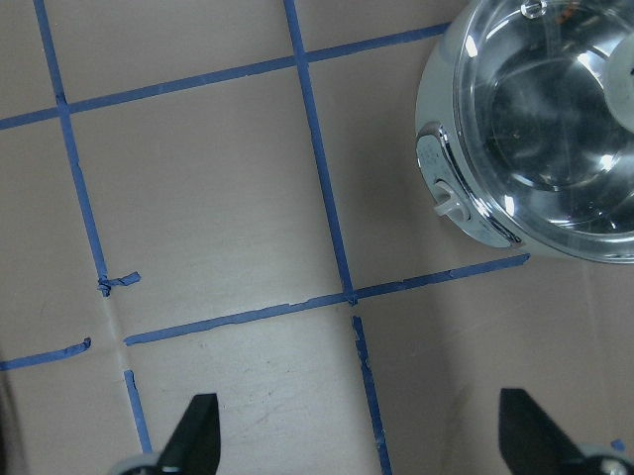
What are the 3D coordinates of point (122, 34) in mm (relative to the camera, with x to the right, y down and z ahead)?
(-192, -196, 441)

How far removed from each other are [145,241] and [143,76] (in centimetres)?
16.1

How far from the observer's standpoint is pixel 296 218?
0.45 m

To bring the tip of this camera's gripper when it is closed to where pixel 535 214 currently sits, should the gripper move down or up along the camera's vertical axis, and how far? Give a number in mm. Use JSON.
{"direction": "up", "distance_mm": 74}

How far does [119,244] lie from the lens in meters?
0.46

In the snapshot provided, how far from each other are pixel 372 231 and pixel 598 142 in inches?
8.32

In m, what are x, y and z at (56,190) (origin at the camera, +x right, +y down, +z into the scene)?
(-0.262, -0.046, 0.453)

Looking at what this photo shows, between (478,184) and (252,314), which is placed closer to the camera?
(478,184)

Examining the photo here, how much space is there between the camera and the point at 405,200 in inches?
17.80

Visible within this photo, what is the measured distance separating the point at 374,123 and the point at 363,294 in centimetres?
17.0

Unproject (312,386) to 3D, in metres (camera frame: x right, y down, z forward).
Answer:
(-0.009, 0.153, 0.467)

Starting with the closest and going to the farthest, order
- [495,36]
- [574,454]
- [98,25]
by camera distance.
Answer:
1. [574,454]
2. [495,36]
3. [98,25]

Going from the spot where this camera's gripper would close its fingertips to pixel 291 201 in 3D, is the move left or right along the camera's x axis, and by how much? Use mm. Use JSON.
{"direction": "left", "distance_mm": 41}

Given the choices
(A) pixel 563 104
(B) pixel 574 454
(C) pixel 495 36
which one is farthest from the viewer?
(A) pixel 563 104

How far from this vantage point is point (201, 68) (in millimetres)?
443

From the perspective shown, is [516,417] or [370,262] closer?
[516,417]

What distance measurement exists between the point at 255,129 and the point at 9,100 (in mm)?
243

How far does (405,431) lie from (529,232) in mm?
261

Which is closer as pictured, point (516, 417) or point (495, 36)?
point (516, 417)

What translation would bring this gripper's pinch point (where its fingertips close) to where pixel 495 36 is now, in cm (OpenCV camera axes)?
(11.6, -20.5, 17.4)

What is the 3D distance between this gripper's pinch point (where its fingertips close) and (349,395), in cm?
32.5

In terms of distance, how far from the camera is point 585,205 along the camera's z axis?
389mm

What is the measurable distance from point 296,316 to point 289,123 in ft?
0.63

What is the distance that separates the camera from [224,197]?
0.45 m

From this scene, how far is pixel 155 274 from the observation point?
0.46 metres

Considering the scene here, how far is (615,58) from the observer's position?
282mm

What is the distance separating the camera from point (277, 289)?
460 millimetres
